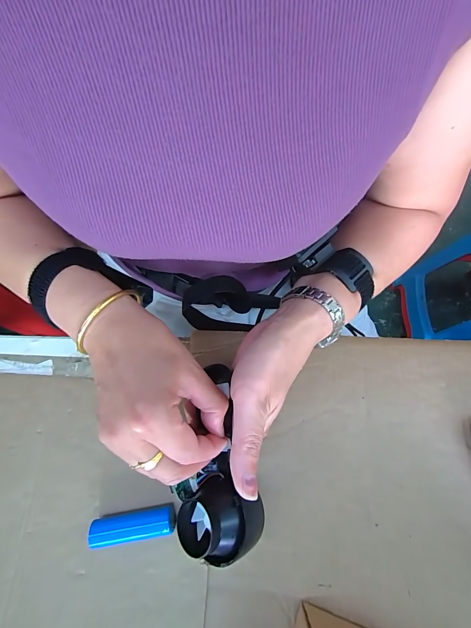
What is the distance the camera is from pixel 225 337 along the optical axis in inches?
13.28

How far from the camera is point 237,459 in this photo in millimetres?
207

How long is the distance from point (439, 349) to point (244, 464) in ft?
0.819

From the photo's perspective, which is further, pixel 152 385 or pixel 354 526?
pixel 354 526

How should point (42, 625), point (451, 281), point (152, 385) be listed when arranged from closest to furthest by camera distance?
point (152, 385) → point (42, 625) → point (451, 281)

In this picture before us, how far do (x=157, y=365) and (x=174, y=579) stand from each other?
209 millimetres

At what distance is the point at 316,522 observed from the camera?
273 millimetres

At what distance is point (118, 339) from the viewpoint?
214 mm

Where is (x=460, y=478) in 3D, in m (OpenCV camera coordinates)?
(0.212, 0.156, 0.286)

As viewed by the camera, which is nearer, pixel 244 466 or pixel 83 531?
pixel 244 466

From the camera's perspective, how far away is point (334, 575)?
266 mm

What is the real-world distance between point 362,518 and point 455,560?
0.279ft

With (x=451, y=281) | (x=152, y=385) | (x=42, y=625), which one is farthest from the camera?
(x=451, y=281)

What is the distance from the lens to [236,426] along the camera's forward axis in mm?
213

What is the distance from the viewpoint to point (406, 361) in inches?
12.70

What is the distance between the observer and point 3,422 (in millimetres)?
315

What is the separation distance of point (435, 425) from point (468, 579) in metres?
0.126

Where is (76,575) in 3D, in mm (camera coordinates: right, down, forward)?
(-142, 235, 272)

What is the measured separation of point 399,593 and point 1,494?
1.242 ft

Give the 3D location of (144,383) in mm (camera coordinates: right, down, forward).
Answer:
(-59, 45, 197)

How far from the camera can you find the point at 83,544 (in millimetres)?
279

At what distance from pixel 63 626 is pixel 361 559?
265 mm
